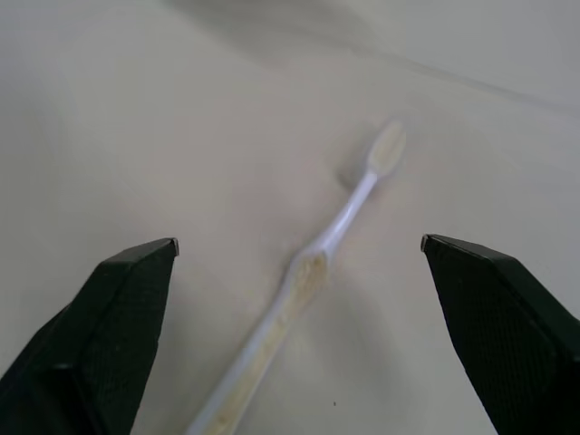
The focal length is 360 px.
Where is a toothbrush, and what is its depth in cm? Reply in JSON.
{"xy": [222, 411], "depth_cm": 12.8}
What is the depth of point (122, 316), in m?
0.066
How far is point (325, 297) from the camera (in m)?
0.151
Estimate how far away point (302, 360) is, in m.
0.140
